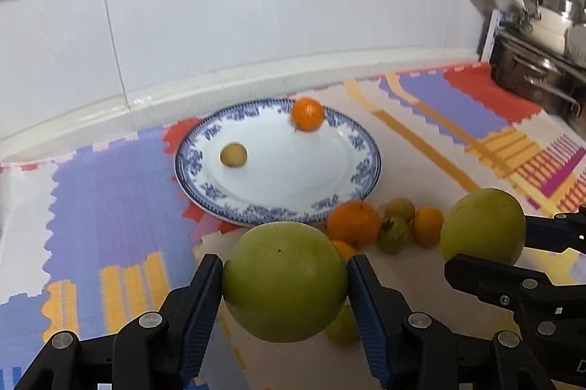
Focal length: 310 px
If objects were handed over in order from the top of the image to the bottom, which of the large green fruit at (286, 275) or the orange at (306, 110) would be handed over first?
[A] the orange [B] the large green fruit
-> A
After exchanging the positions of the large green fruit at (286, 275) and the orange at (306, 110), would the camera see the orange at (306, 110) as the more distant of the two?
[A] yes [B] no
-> B
